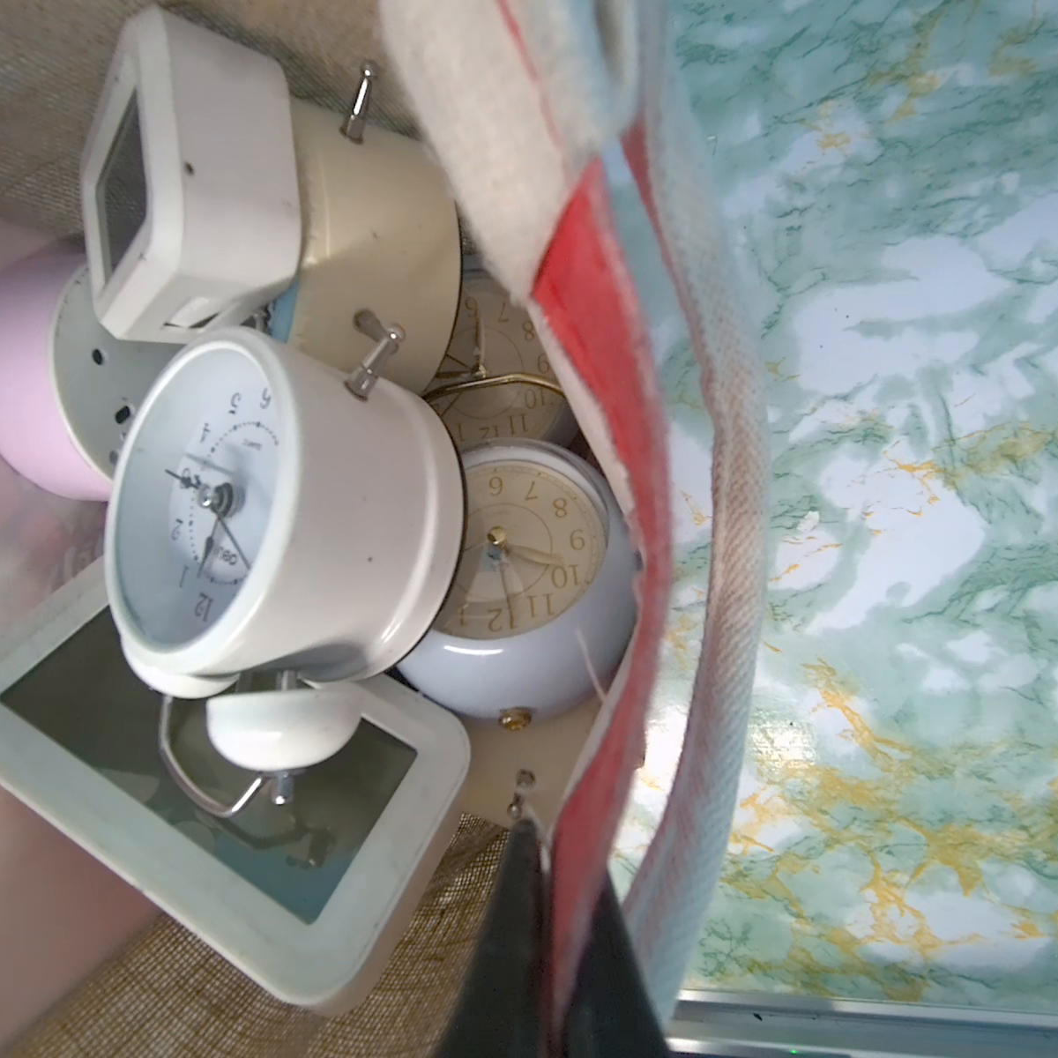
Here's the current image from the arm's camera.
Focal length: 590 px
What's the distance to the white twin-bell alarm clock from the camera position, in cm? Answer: roughly 12.4 cm
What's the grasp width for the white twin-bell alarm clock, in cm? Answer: roughly 9.1 cm
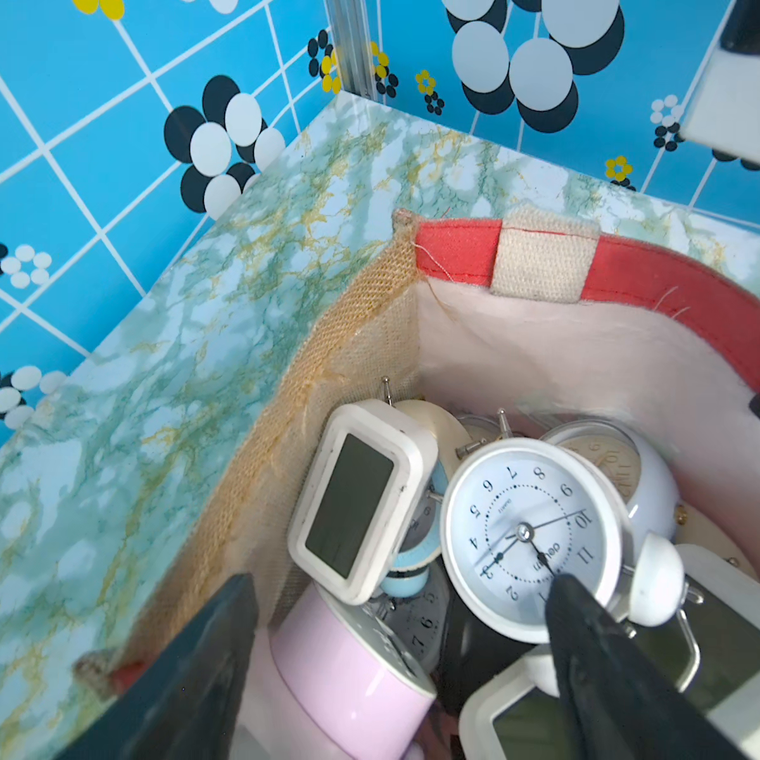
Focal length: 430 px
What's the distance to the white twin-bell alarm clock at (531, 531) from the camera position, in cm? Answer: roughly 19.5 cm
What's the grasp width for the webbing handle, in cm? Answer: roughly 4.0 cm
